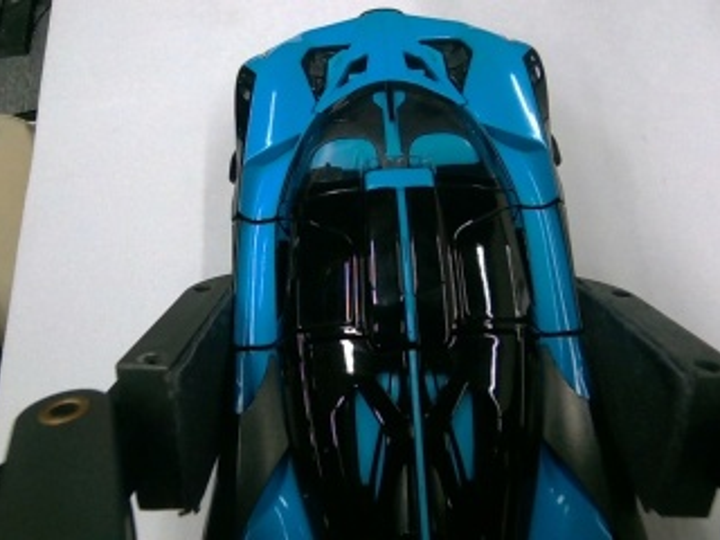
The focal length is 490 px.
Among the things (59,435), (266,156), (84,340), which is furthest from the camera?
(84,340)

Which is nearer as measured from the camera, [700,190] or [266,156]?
[266,156]

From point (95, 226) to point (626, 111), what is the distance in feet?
0.464

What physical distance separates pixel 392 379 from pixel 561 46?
11.7 cm

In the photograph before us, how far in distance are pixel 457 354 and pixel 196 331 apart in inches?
1.51

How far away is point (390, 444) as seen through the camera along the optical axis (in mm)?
71

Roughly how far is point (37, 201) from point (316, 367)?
0.317 feet

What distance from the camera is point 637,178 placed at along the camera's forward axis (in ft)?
0.405

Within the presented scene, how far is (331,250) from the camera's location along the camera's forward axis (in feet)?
0.257

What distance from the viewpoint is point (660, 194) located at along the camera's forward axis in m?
0.122

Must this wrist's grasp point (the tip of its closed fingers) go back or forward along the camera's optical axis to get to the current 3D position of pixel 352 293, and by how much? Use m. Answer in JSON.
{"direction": "back", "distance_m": 0.037}

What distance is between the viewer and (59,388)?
0.351 feet

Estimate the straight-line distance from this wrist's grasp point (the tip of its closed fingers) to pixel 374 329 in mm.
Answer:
39

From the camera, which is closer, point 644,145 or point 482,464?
point 482,464

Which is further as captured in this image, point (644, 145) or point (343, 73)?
point (644, 145)

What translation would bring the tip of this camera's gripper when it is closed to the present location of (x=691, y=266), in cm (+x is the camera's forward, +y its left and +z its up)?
(0.2, -7.0, 0.7)

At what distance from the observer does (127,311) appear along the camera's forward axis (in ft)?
0.371

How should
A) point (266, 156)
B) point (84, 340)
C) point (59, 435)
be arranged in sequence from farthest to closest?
point (84, 340) → point (266, 156) → point (59, 435)

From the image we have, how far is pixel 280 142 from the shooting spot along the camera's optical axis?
3.37 inches

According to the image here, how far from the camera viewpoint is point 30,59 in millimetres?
995

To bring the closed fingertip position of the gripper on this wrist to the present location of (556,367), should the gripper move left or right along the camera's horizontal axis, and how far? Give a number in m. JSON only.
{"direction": "right", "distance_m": 0.022}

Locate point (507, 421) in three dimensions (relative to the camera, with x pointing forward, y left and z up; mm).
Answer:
(71, -21, -22)

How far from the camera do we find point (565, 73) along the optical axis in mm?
136

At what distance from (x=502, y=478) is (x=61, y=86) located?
0.149 m

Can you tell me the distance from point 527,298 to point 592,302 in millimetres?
12

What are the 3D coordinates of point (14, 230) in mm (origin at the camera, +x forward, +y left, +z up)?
(226, 162, 19)

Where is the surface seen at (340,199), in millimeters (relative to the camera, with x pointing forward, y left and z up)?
(80, 3, 12)
